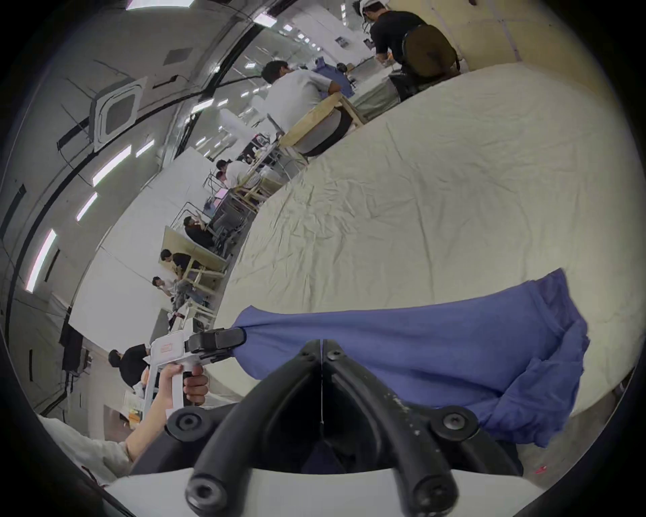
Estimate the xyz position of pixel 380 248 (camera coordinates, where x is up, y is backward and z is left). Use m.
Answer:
(0.022, -0.375, -0.115)

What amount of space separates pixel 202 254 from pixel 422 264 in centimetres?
358.0

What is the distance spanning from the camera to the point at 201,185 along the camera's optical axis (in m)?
4.52

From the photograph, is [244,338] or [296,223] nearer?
[244,338]

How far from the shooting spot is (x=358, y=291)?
1.187 ft

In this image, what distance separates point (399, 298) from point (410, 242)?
0.352ft

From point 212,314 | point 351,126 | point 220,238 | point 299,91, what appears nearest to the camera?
point 299,91

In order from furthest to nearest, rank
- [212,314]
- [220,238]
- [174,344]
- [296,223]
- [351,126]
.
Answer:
[220,238] > [212,314] > [351,126] > [296,223] > [174,344]

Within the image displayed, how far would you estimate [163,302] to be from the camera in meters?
3.33

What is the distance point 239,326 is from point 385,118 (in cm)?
96.9

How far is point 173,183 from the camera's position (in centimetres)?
406.4

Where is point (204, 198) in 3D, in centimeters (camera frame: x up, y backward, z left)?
(165.0, -437.1, 321.8)

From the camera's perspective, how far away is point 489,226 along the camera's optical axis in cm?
22.9

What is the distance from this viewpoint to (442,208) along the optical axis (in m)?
0.31

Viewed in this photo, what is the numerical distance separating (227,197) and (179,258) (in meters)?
1.59

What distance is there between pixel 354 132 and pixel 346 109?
0.40 metres

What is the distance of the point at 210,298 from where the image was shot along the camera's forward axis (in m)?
3.08

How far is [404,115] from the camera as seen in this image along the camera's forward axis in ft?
1.95

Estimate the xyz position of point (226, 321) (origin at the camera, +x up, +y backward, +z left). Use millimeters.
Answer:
(-277, -749, 424)

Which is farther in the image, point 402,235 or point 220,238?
point 220,238

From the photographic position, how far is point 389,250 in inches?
13.97

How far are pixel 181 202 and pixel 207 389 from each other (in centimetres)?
543.5

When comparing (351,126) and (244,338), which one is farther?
(351,126)
